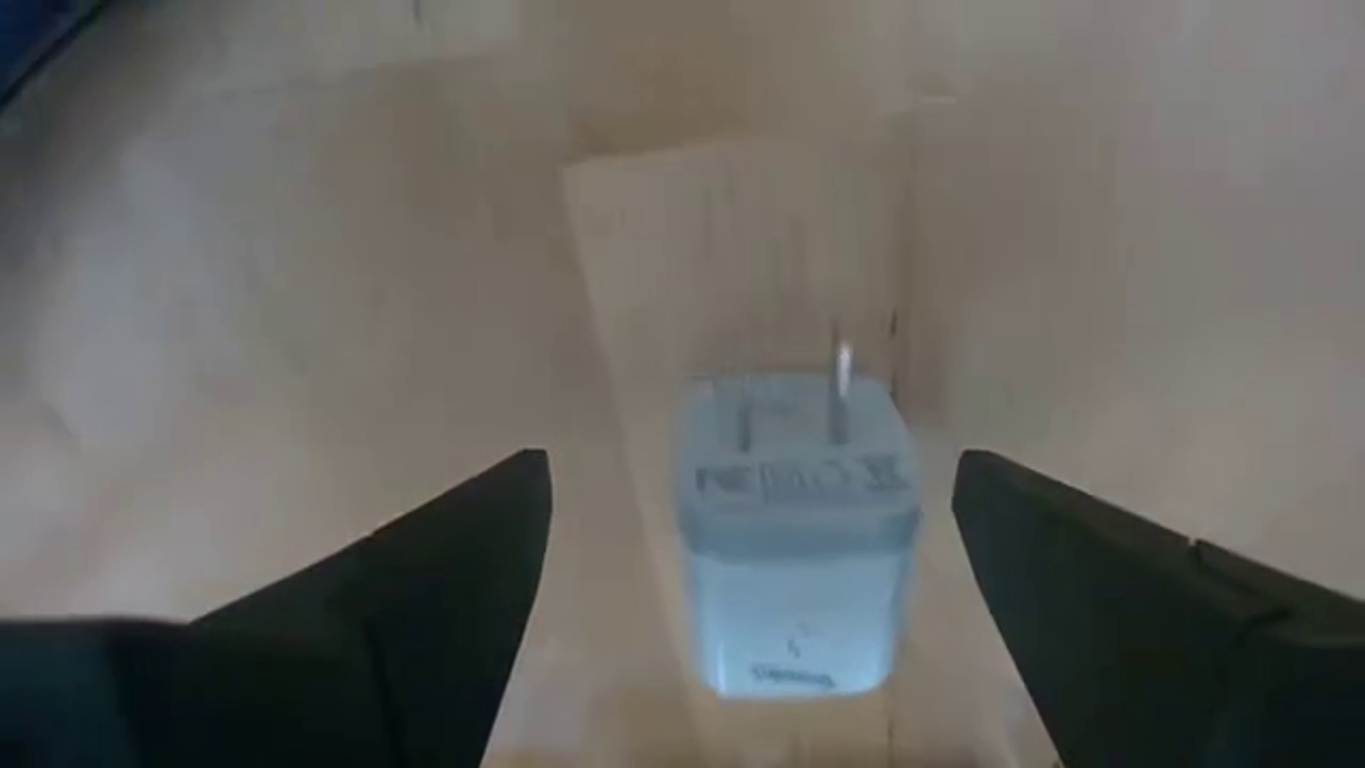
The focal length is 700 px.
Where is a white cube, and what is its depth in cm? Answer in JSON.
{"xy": [794, 560], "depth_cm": 9.9}
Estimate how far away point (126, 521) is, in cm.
14.8
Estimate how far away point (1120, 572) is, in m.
0.071
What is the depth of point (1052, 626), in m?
0.083
